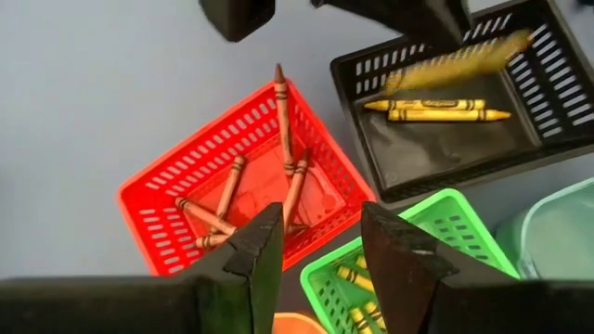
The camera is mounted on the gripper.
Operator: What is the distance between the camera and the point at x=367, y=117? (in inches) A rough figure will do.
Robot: 10
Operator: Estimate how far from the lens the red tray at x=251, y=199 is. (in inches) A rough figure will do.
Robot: 10
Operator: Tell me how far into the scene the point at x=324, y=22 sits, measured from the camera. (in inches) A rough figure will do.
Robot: 11
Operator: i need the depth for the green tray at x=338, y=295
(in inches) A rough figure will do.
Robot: 9
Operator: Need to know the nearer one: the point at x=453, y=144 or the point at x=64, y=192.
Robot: point at x=453, y=144
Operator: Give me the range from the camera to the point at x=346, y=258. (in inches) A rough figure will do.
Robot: 8
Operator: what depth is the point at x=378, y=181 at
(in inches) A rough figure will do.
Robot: 9
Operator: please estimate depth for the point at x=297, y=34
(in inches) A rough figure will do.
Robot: 11
